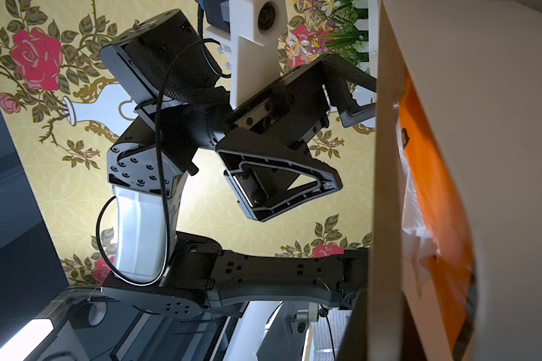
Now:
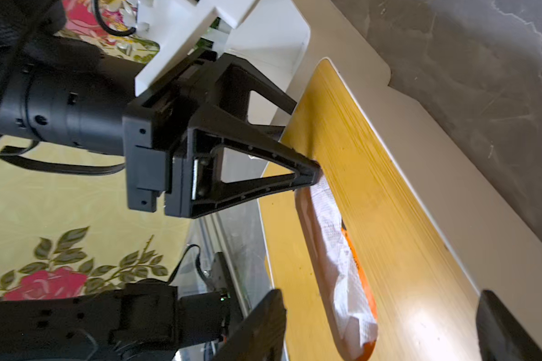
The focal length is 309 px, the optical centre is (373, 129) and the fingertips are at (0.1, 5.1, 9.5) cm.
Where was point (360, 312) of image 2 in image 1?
[416, 227]
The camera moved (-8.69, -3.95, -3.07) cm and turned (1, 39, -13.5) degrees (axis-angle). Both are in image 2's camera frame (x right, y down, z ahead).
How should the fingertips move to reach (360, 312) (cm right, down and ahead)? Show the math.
Same point in image 1: (416, 227)
Lens distortion: small
Corrected for the turn = (416, 227) rotated by (-1, -39, 13.5) degrees = (156, 232)
Shift in x = 156 - 360 = -204 px
Pixels from centre = 156 - 373 = -217 px
Depth = (focal length · move right - pixels from centre · move ahead) / shift = (309 · (-8.69) - (-217) · (-3.07)) / (-204) = (-2685.21 - 666.19) / (-204) = -3351.4 / (-204) = 16.4 cm
Right of the camera ≈ -0.7 cm
Down from the camera ≈ 9.0 cm
Offset = (right, down, depth) - fingertips = (-0.7, 9.0, 16.4) - (0.1, 5.1, 9.5) = (-0.8, 3.9, 6.9) cm
Between the fingers? no
